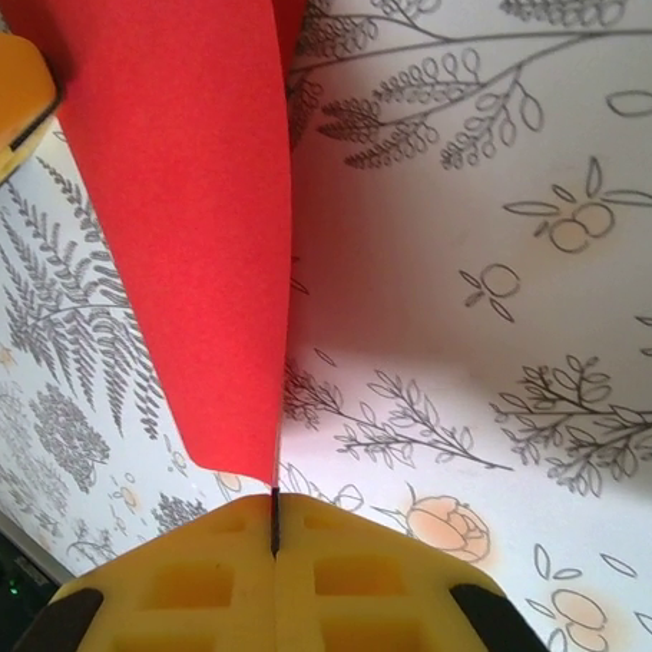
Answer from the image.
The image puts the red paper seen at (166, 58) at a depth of 111 mm.
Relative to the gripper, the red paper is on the left.
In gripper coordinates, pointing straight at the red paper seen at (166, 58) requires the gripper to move up.
